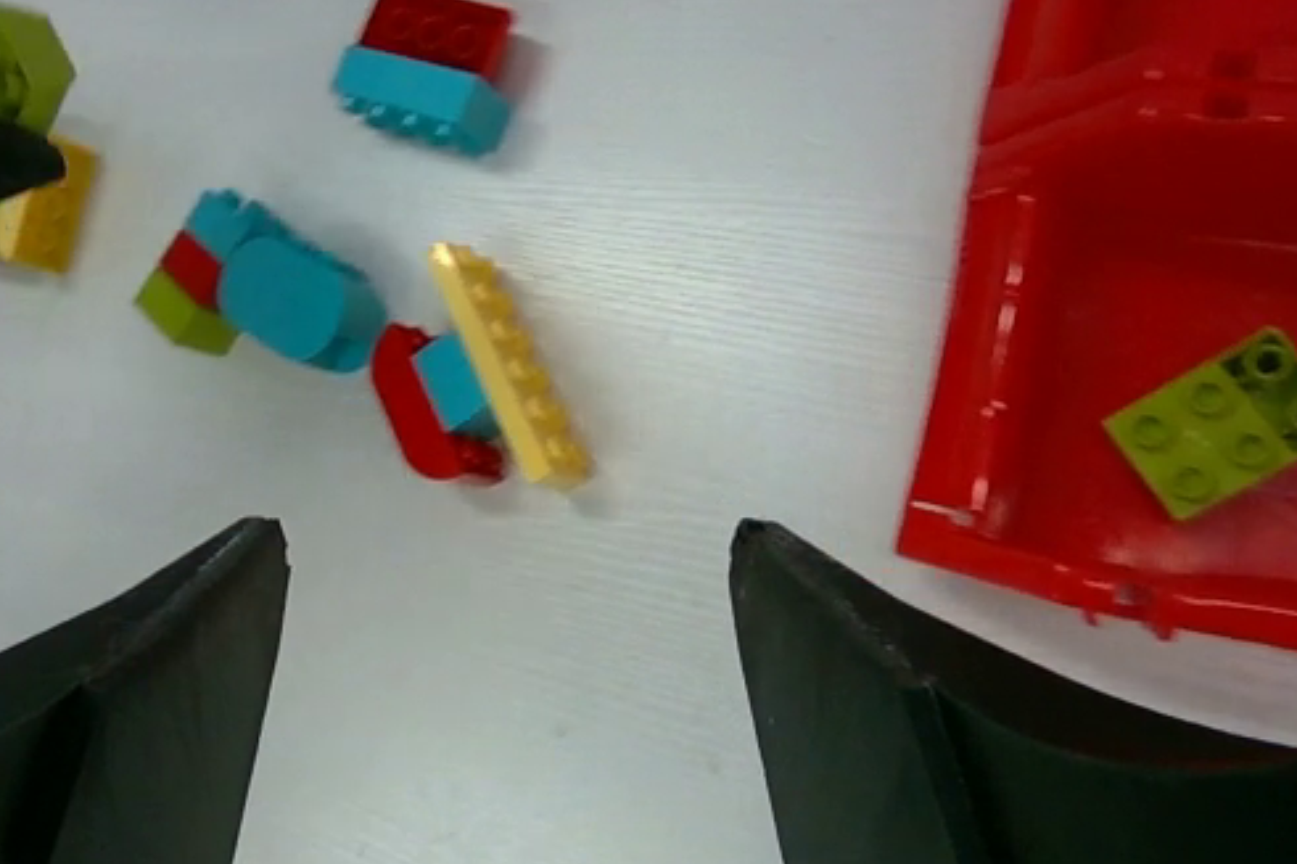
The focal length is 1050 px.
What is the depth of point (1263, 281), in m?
0.282
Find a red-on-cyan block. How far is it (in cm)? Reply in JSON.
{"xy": [416, 22], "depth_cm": 40.3}
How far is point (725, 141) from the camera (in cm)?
36.4
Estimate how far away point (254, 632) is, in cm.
13.5
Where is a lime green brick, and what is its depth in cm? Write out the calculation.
Position in the image: (1256, 410)
Endpoints: (1199, 368), (1262, 481)
Size in the image = sqrt((1262 - 1199)^2 + (481 - 368)^2) = 129 px
Real size: about 3.2 cm
Distance = focal length * real size / size in the image = 1050 * 3.2 / 129 = 26.0 cm
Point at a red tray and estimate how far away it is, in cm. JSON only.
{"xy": [1160, 212], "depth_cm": 27.7}
